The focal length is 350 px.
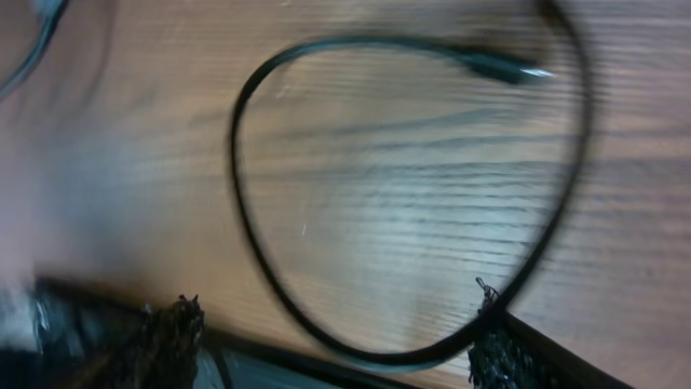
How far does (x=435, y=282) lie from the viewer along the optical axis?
0.198 meters

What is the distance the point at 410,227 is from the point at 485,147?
0.057 meters

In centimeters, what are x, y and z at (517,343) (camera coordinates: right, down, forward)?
(3.7, 3.2, 7.4)

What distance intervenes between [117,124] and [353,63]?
0.542 ft

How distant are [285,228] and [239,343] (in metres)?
0.142

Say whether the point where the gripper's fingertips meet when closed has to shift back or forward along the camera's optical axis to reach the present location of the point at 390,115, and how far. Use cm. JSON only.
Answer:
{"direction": "forward", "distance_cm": 6.5}

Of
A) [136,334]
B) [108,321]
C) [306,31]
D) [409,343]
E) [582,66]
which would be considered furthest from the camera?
[108,321]

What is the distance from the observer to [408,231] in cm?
18.8

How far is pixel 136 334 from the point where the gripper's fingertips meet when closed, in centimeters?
4.9

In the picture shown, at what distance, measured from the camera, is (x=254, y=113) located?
0.184 metres

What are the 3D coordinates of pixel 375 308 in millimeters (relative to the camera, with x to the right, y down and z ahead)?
(21, 74, 225)

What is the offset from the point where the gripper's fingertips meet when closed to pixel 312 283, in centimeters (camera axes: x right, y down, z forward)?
(-2.0, 2.6, 13.9)

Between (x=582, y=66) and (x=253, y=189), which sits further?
(x=253, y=189)

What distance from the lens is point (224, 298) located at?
278 mm

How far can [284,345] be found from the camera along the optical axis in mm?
281

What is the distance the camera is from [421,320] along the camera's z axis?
8.52 inches

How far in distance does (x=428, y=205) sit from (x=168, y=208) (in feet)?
0.590

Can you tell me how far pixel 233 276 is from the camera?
25.9 centimetres

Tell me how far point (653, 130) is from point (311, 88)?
0.454 ft

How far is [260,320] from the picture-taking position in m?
0.275

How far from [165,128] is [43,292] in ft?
1.024

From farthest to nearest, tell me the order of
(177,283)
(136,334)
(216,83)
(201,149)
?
(177,283)
(201,149)
(216,83)
(136,334)

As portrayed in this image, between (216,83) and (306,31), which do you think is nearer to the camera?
(306,31)

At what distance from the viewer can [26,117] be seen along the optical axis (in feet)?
0.821

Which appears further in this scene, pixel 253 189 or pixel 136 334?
pixel 253 189

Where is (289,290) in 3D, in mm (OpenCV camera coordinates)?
(-37, 68, 245)

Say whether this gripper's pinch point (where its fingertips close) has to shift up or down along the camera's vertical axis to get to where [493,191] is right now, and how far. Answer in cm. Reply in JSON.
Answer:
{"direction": "up", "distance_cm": 3.5}
